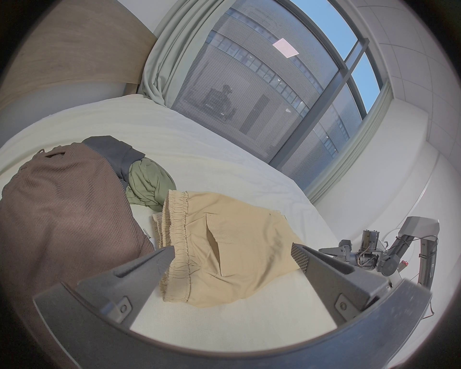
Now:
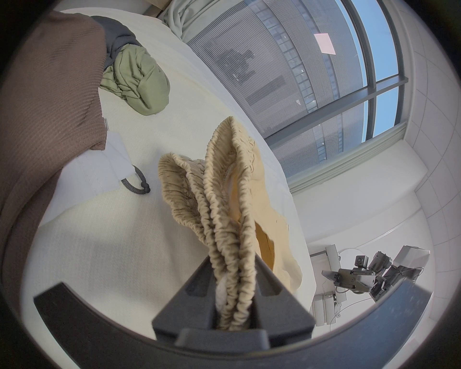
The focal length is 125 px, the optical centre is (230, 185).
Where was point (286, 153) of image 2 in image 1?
[297, 164]
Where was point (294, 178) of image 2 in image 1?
[312, 185]
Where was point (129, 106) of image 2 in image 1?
[153, 210]
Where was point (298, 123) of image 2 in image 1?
[296, 131]
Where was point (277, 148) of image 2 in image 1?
[286, 164]
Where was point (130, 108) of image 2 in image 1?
[155, 211]
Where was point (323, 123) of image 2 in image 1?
[319, 121]
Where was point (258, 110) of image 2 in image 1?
[256, 135]
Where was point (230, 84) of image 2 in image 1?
[222, 123]
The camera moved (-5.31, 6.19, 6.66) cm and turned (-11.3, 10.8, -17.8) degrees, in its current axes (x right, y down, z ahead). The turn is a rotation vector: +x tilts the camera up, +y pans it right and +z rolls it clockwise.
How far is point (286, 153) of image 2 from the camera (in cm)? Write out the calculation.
In image 1: (297, 164)
Lens distortion: too large to triangulate
Estimated depth ≈ 151.7 cm
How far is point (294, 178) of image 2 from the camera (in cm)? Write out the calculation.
In image 1: (312, 185)
Lens distortion: too large to triangulate
Estimated depth ≈ 175.2 cm
